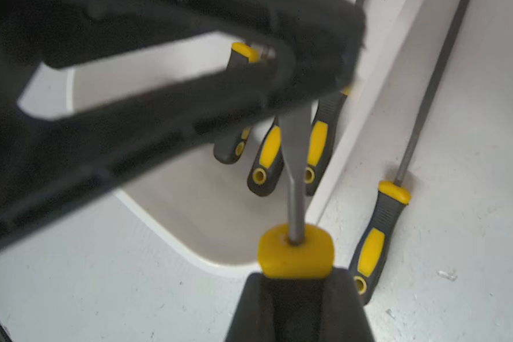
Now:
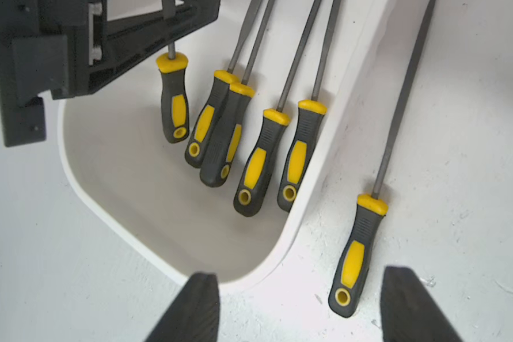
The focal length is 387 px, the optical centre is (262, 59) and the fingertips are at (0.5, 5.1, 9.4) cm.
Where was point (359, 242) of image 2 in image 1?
[379, 230]
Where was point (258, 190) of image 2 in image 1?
[273, 170]
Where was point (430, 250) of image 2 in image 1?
[453, 243]
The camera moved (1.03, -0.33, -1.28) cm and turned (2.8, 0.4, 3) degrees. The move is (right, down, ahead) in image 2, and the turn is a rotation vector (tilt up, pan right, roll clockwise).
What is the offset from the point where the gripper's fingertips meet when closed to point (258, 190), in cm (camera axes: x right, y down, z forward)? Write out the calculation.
Same point in image 1: (273, 170)
Lens distortion: small
Without the rotation = (273, 170) rotated by (-2.8, -0.4, -3) degrees = (277, 190)
Disparity in x = 277 - 258 = 19 px
Pixels from centre = 277 - 262 = 15 px
Depth = (focal length * move right - pixels from centre * move ahead) / disparity = (387 * 1.03 - 15 * (-1.28)) / 19 = (398.61 - (-19.2)) / 19 = 417.81 / 19 = 22.0 cm
Right of the camera: about -0.3 cm
Down from the camera: about 7.0 cm
Offset = (right, down, depth) - fingertips = (-0.3, 7.0, 22.0) - (0.5, 5.1, 9.4) = (-0.8, 1.9, 12.6) cm
Between the fingers? no
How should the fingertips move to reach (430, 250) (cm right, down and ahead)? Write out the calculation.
Same point in image 1: (453, 243)
Lens distortion: small
Without the rotation = (453, 243) rotated by (-2.8, -0.4, -3) degrees = (464, 256)
Disparity in x = 464 - 430 = 34 px
Pixels from centre = 464 - 262 = 202 px
Depth = (focal length * move right - pixels from centre * move ahead) / disparity = (387 * 1.03 - 202 * (-1.28)) / 34 = (398.61 - (-258.56)) / 34 = 657.17 / 34 = 19.3 cm
Right of the camera: about 8.4 cm
Down from the camera: about 8.9 cm
Offset = (right, down, depth) - fingertips = (8.4, 8.9, 19.3) - (0.5, 5.1, 9.4) = (7.9, 3.8, 9.9) cm
Between the fingers? no
